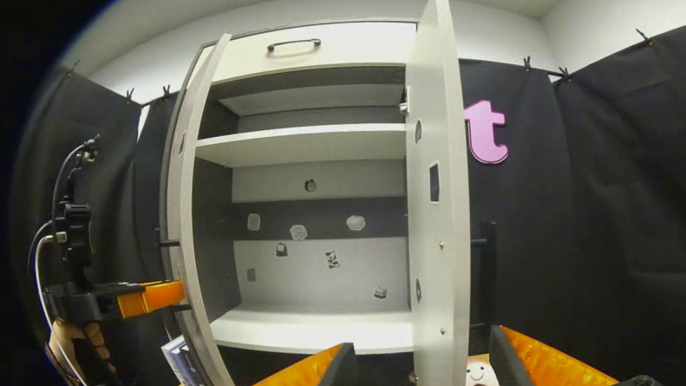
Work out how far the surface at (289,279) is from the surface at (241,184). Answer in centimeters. ~17.9cm
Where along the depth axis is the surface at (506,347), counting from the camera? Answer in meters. Around 0.088m.
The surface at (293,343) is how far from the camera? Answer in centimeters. It's about 25.5cm away.
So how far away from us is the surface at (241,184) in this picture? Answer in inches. Its depth is about 16.3in.
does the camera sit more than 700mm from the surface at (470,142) no
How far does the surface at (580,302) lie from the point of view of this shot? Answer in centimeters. Close to 38.3cm.
